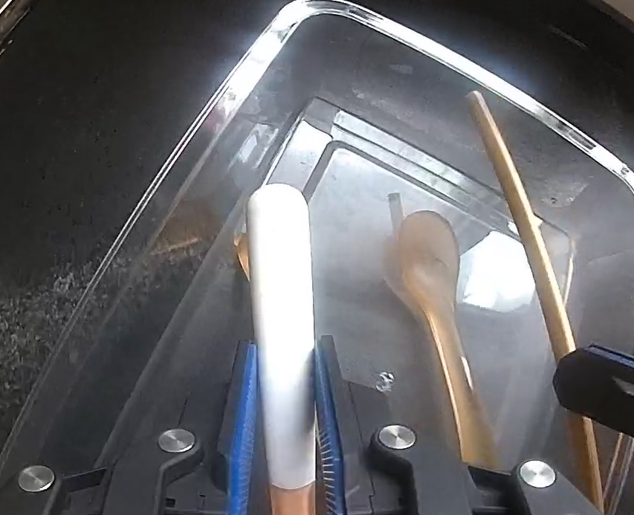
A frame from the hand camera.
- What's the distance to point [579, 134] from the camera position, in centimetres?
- 18.8 cm or so.
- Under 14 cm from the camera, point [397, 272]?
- No.
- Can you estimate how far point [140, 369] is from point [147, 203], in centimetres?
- Somewhere around 6.3 cm.
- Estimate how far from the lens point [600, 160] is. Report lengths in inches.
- 7.4 in, roughly.
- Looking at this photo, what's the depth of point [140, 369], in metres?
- The camera is 0.153 m from point [140, 369].
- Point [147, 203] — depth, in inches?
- Somewhere near 5.1 in.
